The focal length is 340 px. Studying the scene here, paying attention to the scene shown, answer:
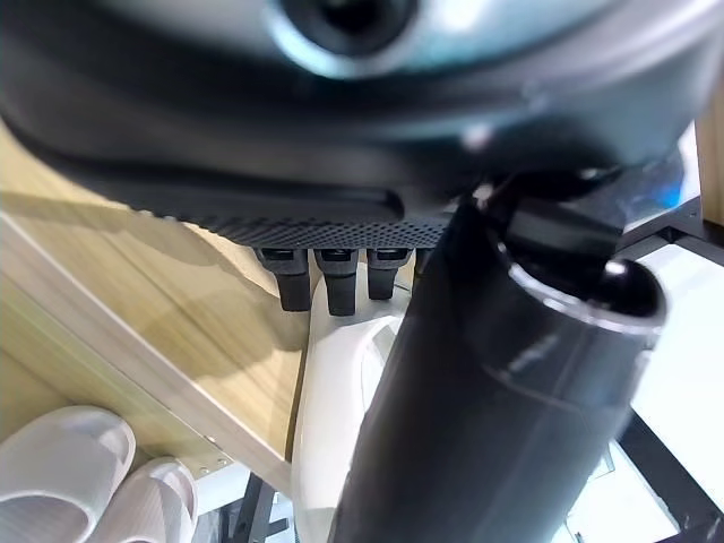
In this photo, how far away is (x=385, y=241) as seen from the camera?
88 millimetres

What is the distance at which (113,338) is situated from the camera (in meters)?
0.108

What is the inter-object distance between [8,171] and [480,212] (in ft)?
0.447

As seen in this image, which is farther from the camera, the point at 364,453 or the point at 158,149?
the point at 364,453

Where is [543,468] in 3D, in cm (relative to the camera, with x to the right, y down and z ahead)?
(3.1, 3.5, 6.4)

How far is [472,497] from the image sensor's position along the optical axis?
0.220ft

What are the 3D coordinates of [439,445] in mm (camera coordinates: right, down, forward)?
(12, 31, 66)

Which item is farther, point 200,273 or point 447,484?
point 200,273

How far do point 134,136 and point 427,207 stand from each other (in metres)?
0.048

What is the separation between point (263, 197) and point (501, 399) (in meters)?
0.055

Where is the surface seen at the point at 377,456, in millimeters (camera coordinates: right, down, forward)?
(0, 37, 75)

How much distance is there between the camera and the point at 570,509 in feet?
0.241

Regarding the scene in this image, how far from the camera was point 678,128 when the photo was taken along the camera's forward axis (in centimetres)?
5.4

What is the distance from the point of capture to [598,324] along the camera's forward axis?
0.051m

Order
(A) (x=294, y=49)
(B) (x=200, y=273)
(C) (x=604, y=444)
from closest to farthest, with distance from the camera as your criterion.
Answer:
(A) (x=294, y=49) < (C) (x=604, y=444) < (B) (x=200, y=273)

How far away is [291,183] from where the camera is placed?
0.057 metres

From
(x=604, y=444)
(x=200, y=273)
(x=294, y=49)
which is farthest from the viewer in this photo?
(x=200, y=273)

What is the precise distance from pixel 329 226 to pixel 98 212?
9.3cm

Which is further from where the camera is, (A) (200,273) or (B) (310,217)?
(A) (200,273)

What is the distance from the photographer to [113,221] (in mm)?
120

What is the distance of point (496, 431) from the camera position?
0.062 m

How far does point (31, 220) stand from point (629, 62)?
0.144m

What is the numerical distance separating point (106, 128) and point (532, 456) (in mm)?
87
